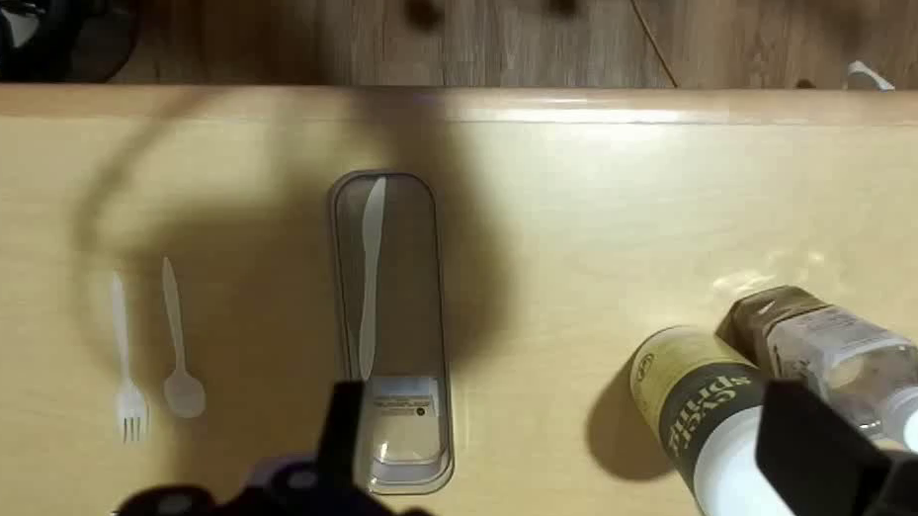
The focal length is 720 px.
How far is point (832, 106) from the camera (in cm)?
53.2
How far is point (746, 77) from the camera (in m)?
1.233
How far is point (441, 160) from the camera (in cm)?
55.5
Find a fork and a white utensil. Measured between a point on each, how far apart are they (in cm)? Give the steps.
Fork: at (132, 405), depth: about 62.4 cm
White utensil: at (185, 390), depth: about 61.6 cm
Offset in the image plane: about 4.9 cm
Depth offset = 62.4 - 61.6 = 0.8 cm
Distance = sqrt(offset in the image plane^2 + depth offset^2) = sqrt(4.9^2 + 0.8^2) = 5.0 cm
